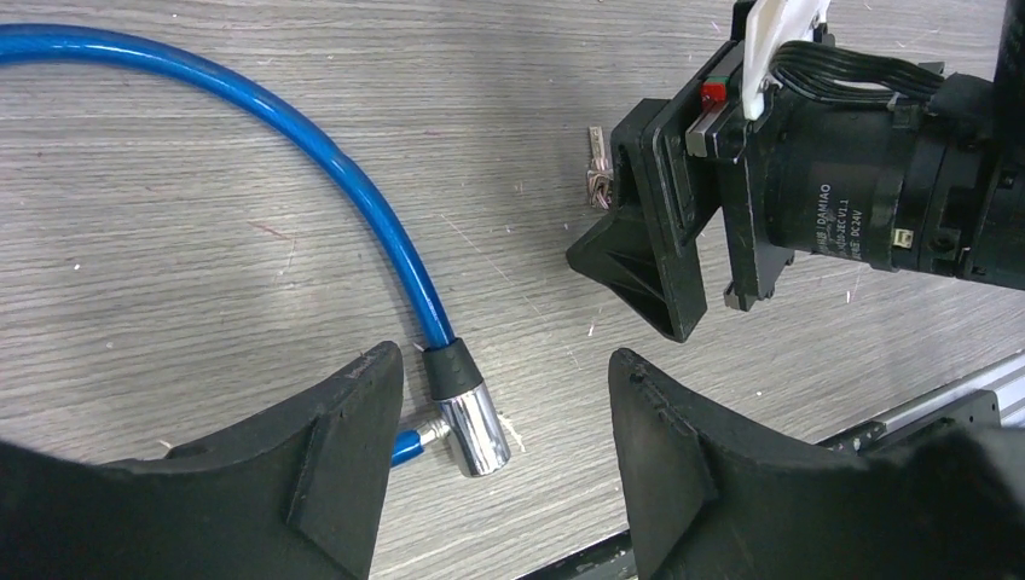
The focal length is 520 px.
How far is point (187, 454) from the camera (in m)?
0.071
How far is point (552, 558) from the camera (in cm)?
27.0
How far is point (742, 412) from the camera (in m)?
0.334
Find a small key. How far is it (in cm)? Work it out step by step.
Location: (600, 174)
Edge pixels: (600, 127), (600, 207)
Size in pixels = 207 - 127 = 80 px
Real size ≈ 4.5 cm
Depth = focal length · real size / size in pixels = 520 · 4.5 / 80 = 29.2 cm
